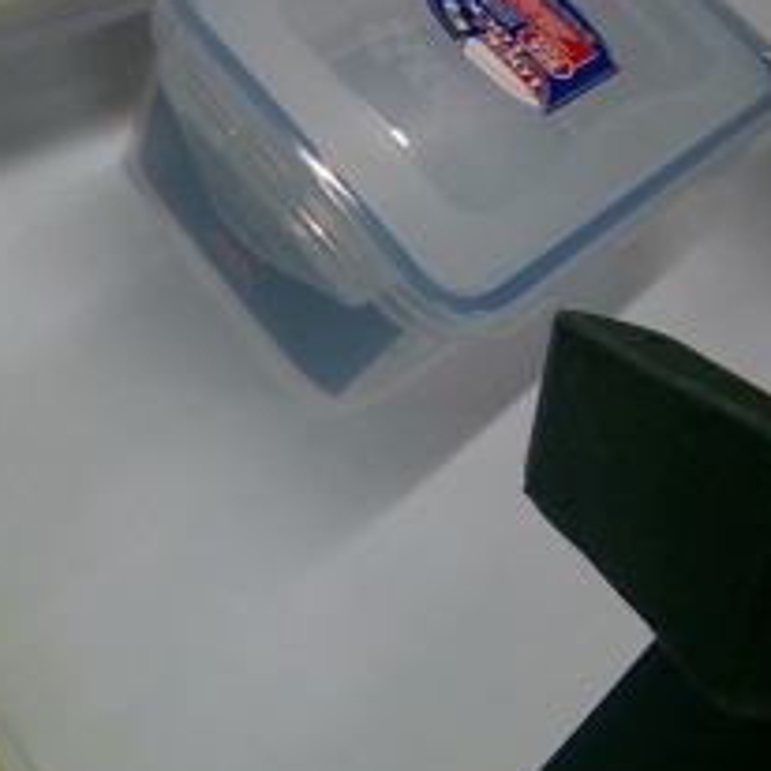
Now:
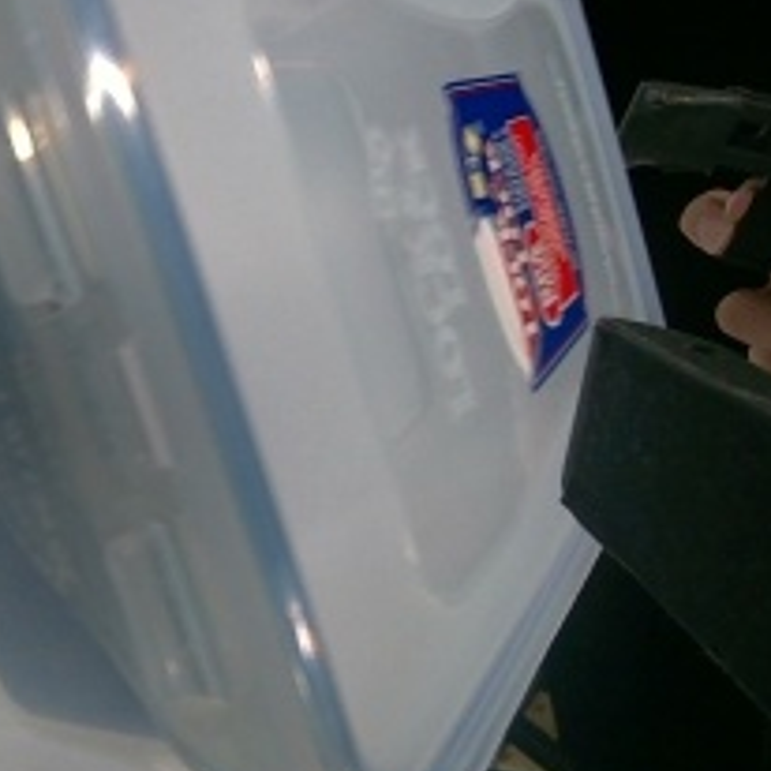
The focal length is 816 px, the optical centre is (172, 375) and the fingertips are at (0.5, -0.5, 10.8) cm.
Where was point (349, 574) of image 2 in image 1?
[395, 201]
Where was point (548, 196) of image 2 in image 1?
[546, 9]
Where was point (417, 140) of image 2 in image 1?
[402, 19]
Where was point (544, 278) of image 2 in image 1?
[547, 55]
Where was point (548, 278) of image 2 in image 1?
[552, 54]
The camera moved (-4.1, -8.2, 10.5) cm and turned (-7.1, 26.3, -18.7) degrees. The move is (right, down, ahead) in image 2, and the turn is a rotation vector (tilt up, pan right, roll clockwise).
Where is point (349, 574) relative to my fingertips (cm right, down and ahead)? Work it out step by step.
In image 1: (395, 201)
Lens distortion: small
Corrected for the turn = (395, 201) rotated by (7.1, -26.3, 18.7) degrees = (81, 120)
Shift in y = 120 − 574 = -454 px
Pixels from centre = 120 − 375 = -255 px
Depth = (focal length × move down − pixels from centre × move ahead) / shift = (816 × (-8.2) − (-255) × 10.5) / (-454) = (-6691.2 − (-2677.5)) / (-454) = -4013.7 / (-454) = 8.8 cm
Right of the camera = (x − centre x) × depth / focal length = (349 − 172) × 8.8 / 816 = 1.9 cm
Down from the camera = (y − centre y) × depth / focal length = (574 − 375) × 8.8 / 816 = 2.1 cm
From the fingertips = (right, down, depth) − fingertips = (1.9, 2.1, 8.8) − (0.5, -0.5, 10.8) = (1.4, 2.6, -2.0) cm
Is that point where the fingertips would close? no
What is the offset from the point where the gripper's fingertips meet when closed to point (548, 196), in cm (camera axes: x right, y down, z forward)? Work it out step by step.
In image 1: (546, 9)
Lens distortion: small
Corrected for the turn = (546, 9) rotated by (7.1, -26.3, 18.7) degrees = (266, 9)
Shift in x = 266 − 548 = -282 px
Pixels from centre = 266 − 172 = 94 px
Depth = (focal length × move right − pixels from centre × move ahead) / shift = (816 × (-4.1) − 94 × 10.5) / (-282) = (-3345.6 − 987) / (-282) = -4332.6 / (-282) = 15.4 cm
Right of the camera = (x − centre x) × depth / focal length = (548 − 172) × 15.4 / 816 = 7.1 cm
Down from the camera = (y − centre y) × depth / focal length = (196 − 375) × 15.4 / 816 = -3.4 cm
From the fingertips = (right, down, depth) − fingertips = (7.1, -3.4, 15.4) − (0.5, -0.5, 10.8) = (6.6, -2.9, 4.6) cm
Is that point where the fingertips would close? no
